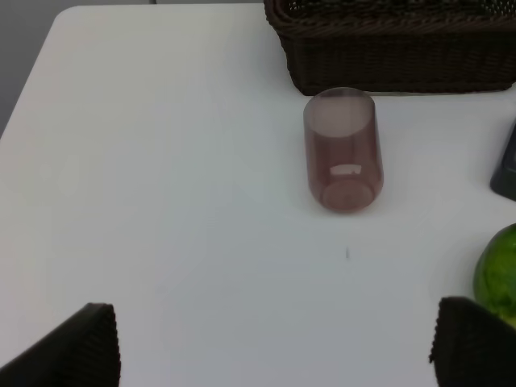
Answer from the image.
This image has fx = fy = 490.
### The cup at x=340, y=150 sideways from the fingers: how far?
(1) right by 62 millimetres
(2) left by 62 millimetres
1

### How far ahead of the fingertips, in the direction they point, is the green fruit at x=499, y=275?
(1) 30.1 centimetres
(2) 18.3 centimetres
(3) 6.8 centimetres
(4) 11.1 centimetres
2

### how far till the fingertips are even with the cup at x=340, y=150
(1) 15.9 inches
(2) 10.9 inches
2

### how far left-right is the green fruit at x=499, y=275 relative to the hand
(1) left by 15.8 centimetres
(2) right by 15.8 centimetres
2

